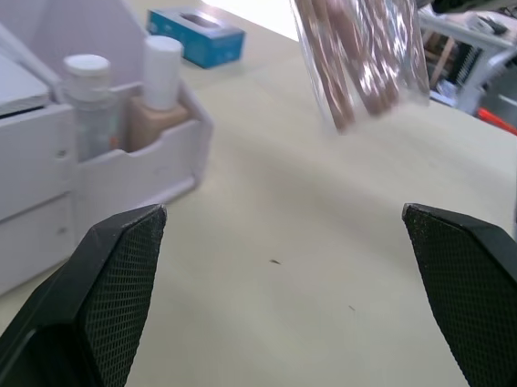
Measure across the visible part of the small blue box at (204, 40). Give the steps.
True size ≈ 14.2 cm
Edge pixels: (149, 16), (239, 56)
Size in the image = sqrt((239 - 149)^2 + (56 - 16)^2) = 98 px
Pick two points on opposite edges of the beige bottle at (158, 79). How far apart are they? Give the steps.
True size ≈ 6.8 cm
Edge pixels: (158, 35), (158, 137)
Size in the image = 137 - 35 = 102 px
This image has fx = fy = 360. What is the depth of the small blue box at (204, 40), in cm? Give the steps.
Distance = focal length * true size / size in the image = 360 * 14.2 / 98 = 52.2 cm
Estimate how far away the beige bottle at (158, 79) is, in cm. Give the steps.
Distance = focal length * true size / size in the image = 360 * 6.8 / 102 = 24.0 cm
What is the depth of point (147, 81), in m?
0.240
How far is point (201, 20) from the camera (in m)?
0.532
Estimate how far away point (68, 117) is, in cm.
17.2
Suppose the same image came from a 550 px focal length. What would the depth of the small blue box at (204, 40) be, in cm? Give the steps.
Distance = focal length * true size / size in the image = 550 * 14.2 / 98 = 79.7 cm
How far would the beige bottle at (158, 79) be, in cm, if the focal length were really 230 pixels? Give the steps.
Distance = focal length * true size / size in the image = 230 * 6.8 / 102 = 15.3 cm
